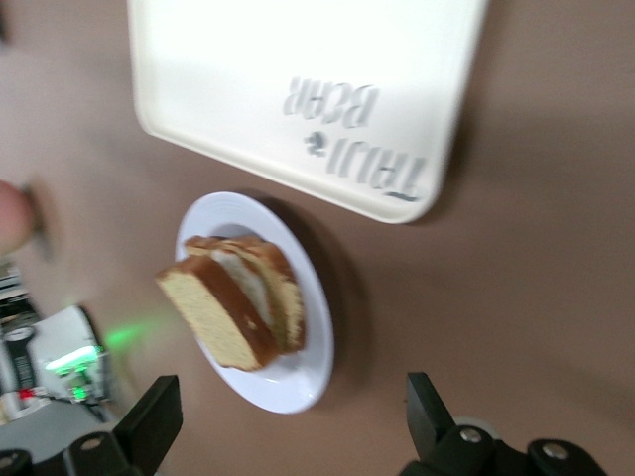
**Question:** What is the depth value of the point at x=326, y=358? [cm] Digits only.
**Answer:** 30.8

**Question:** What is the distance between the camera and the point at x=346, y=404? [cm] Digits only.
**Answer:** 35.4

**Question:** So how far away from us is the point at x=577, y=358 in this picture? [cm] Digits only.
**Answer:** 21.8

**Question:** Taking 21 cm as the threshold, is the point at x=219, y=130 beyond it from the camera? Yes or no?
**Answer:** Yes.

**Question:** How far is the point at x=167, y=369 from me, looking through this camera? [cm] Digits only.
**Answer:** 61.3

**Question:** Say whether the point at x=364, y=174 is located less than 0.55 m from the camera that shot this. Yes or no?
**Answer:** Yes.

